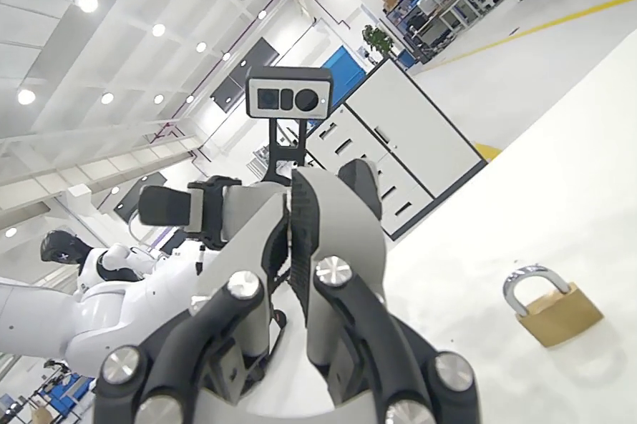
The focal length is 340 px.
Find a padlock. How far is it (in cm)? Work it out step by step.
Position in the image: (555, 309)
Edge pixels: (523, 326), (570, 282)
Span in the image = sqrt((570 - 523)^2 + (326 - 282)^2) = 64 px
True span ≈ 4.3 cm
Distance = focal length * true span / span in the image = 340 * 4.3 / 64 = 22.8 cm
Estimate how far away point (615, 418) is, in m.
0.164
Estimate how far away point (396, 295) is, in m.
0.435
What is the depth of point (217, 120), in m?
6.856
